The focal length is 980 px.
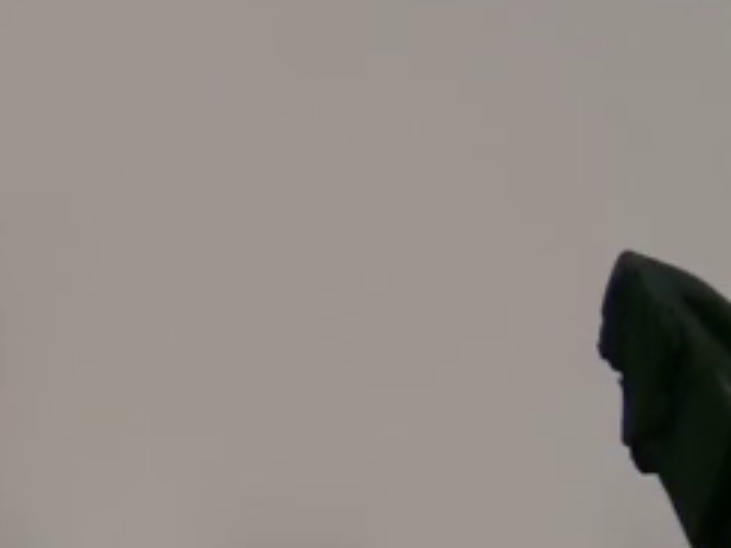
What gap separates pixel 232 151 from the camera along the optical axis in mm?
361

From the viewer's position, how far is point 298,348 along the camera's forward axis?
31.4 centimetres

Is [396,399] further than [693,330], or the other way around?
[396,399]

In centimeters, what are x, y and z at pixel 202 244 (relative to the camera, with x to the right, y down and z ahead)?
(-5.7, -1.0, 33.4)

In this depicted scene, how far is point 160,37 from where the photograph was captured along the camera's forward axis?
393 mm

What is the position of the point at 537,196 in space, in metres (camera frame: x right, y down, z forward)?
(0.058, -0.027, 0.368)

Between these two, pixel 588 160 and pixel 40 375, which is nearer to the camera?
pixel 40 375

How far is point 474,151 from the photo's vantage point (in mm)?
377

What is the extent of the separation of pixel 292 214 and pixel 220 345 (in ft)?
0.199

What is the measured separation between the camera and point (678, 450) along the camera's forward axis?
0.379 feet

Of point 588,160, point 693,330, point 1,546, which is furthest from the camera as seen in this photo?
point 588,160

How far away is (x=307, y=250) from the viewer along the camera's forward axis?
33.9cm

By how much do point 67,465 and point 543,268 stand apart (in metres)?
0.172

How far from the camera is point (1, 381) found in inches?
11.47

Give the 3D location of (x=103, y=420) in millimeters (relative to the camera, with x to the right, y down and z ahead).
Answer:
(-80, 45, 288)

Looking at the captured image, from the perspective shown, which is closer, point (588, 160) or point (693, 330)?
point (693, 330)

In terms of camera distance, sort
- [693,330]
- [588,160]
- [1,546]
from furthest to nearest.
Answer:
[588,160]
[1,546]
[693,330]

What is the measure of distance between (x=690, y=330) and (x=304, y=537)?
185mm

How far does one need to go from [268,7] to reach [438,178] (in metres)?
0.111

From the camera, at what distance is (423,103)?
38.9 cm

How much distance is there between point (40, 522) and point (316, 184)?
0.511 ft

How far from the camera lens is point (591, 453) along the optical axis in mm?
307

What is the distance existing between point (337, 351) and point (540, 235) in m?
0.088
